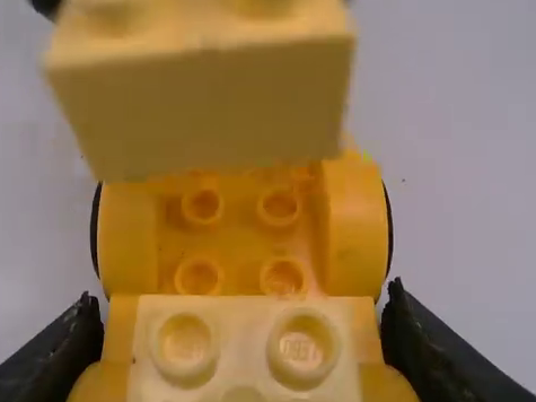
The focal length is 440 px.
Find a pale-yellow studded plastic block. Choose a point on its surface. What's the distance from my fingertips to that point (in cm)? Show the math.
Where the fingertips would meet: pixel (230, 322), depth ≈ 9.5 cm
Pale-yellow studded plastic block: pixel (202, 47), depth ≈ 4.7 cm
Ahead = object depth - fingertip depth = 4.7 - 9.5 = -4.8 cm
Right of the fingertips ≈ -0.3 cm
Down from the fingertips ≈ -4.7 cm
Distance = √(ahead² + right² + down²) = √((-4.8)² + (-0.3)² + (-4.7)²) = 6.7 cm
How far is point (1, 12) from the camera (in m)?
0.169
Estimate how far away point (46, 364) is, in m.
0.064
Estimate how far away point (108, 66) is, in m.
0.048
